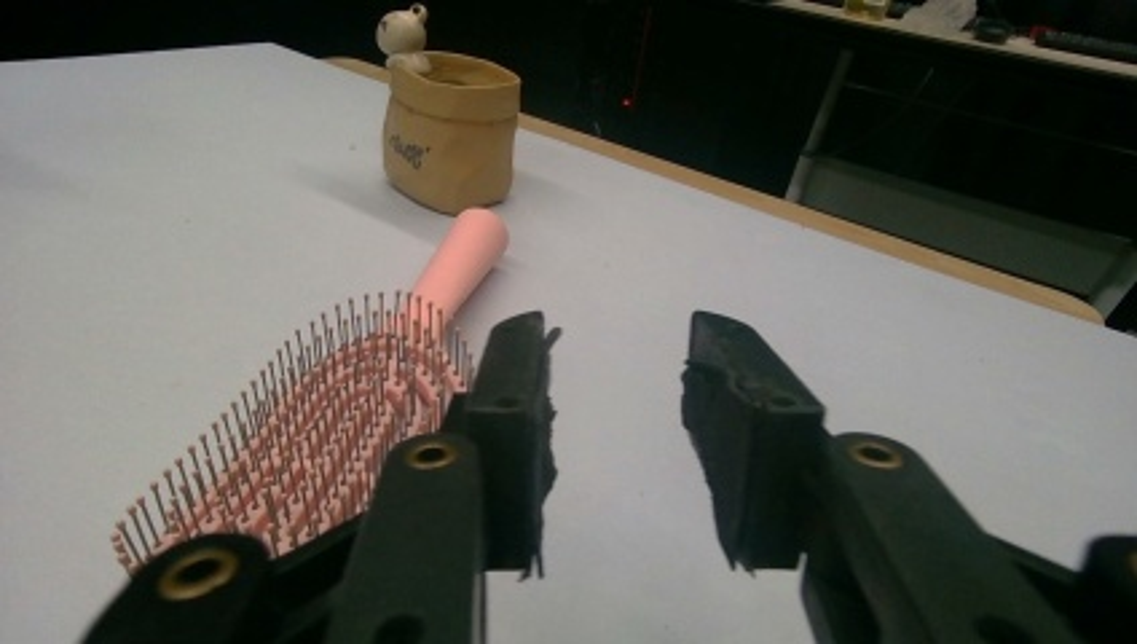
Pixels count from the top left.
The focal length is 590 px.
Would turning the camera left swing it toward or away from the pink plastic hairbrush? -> Toward
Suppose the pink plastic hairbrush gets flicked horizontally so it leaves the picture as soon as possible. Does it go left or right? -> Left
